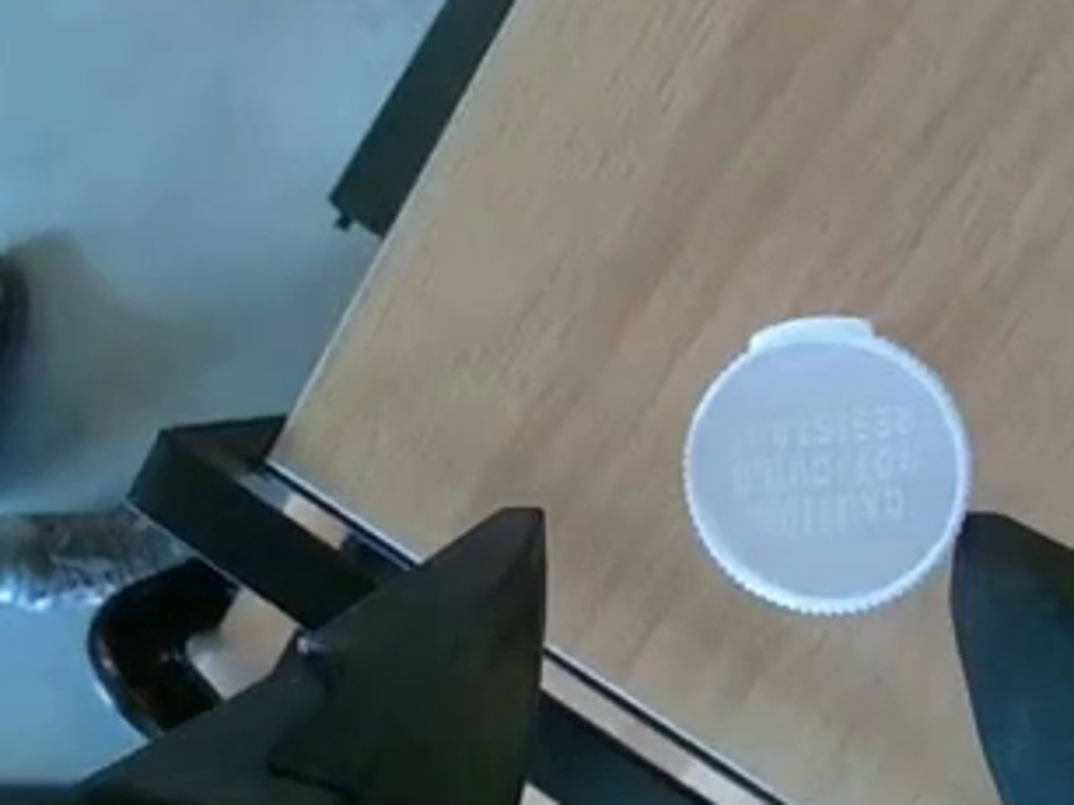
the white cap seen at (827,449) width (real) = 2.5 cm.
